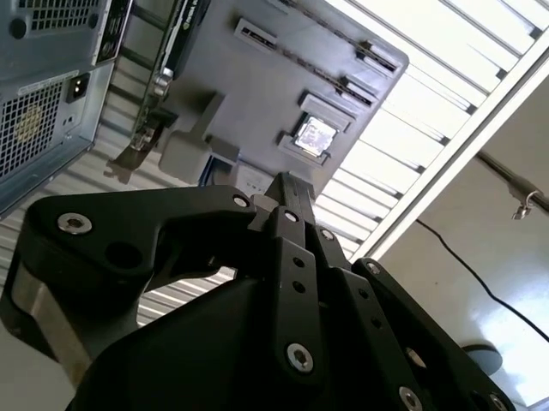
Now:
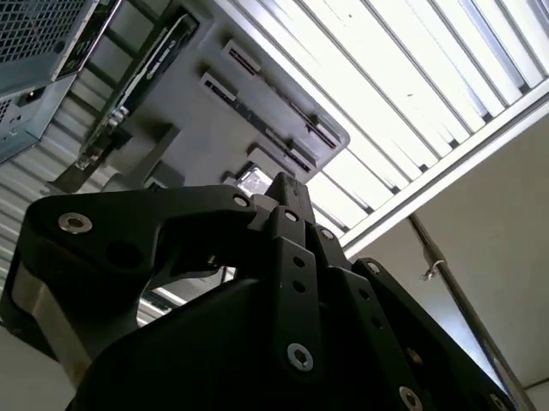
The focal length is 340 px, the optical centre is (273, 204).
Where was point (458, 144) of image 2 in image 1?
[541, 33]
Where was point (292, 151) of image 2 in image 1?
[349, 86]
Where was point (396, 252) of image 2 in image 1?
[465, 214]
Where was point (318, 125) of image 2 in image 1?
[373, 47]
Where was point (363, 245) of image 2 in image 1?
[445, 183]
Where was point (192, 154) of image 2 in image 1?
[242, 120]
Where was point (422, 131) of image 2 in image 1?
[492, 28]
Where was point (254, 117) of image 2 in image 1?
[300, 60]
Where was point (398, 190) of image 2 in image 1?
[475, 109]
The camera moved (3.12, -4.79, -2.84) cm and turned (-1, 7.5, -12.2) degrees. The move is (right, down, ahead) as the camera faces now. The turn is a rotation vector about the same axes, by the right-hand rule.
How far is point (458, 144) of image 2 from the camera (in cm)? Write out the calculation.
Same point in image 1: (541, 33)
Lens distortion: small
Corrected for the turn = (541, 33) rotated by (1, -7.5, 12.2) degrees = (504, 93)
Shift in y = 93 - 144 = -51 px
Pixels from centre = 93 - 204 = -111 px
Depth = (focal length * move down - pixels from centre * move ahead) / shift = (340 * (-4.79) - (-111) * (-2.84)) / (-51) = (-1628.6 - 315.24) / (-51) = -1943.84 / (-51) = 38.1 cm
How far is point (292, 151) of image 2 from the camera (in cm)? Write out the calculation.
Same point in image 1: (349, 86)
Lens distortion: small
Corrected for the turn = (349, 86) rotated by (1, -7.5, 12.2) degrees = (327, 96)
Shift in y = 96 - 151 = -55 px
Pixels from centre = 96 - 204 = -108 px
Depth = (focal length * move down - pixels from centre * move ahead) / shift = (340 * (-4.79) - (-108) * (-2.84)) / (-55) = (-1628.6 - 306.72) / (-55) = -1935.32 / (-55) = 35.2 cm
